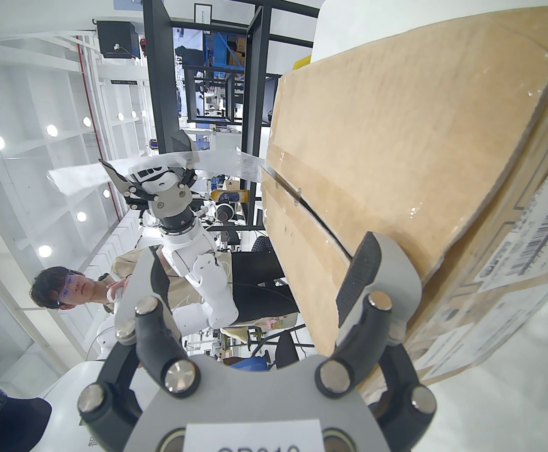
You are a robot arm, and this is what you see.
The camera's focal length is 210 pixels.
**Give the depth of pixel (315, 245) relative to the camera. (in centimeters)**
17.5cm

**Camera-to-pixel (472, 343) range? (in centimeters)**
14.1cm

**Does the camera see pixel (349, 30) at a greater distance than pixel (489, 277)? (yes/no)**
yes

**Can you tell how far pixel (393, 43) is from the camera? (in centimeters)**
9.9cm

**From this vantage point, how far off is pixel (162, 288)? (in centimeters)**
9.1cm

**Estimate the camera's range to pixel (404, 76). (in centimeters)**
9.2cm

